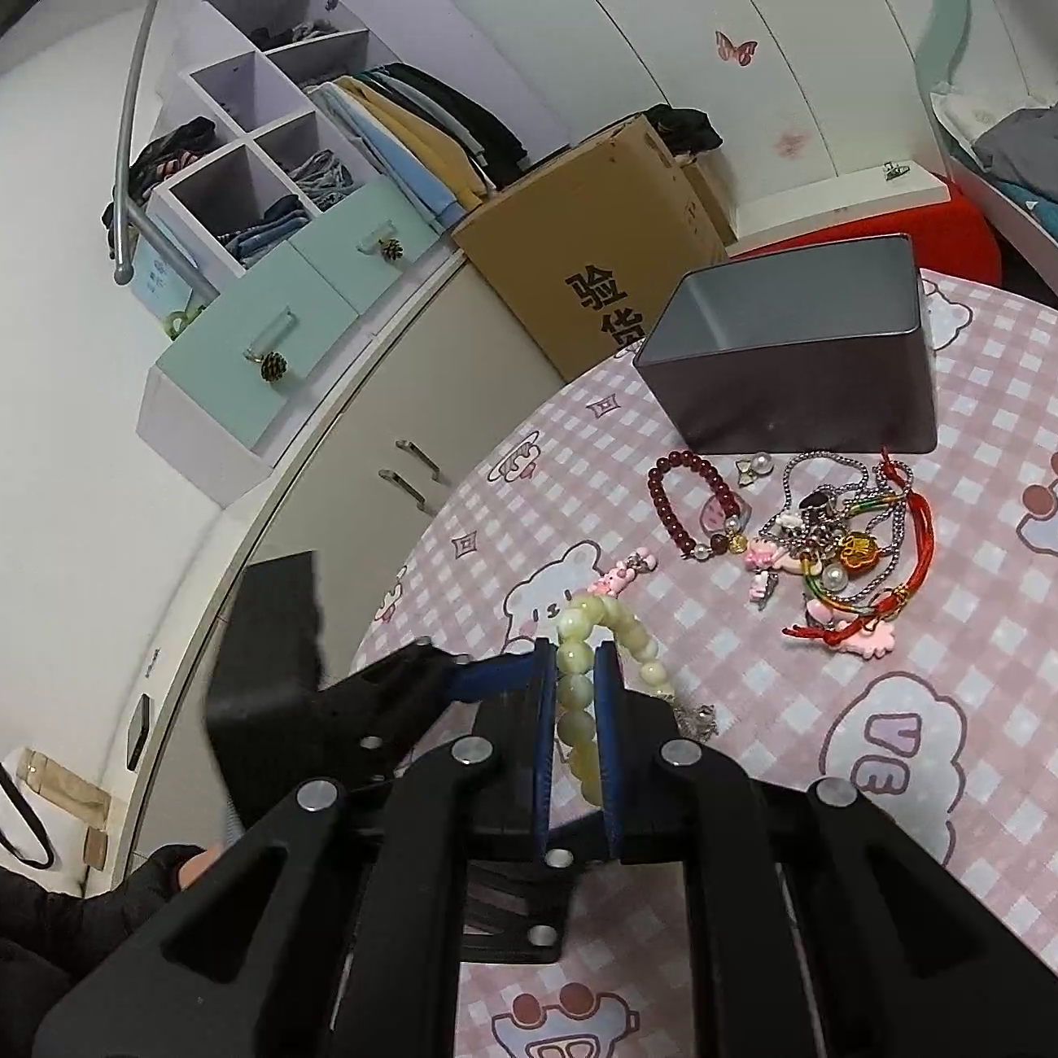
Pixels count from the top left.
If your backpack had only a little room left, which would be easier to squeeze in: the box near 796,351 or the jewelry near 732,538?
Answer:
The jewelry.
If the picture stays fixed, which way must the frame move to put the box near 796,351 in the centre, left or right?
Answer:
Right.
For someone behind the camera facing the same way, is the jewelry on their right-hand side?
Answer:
Yes.
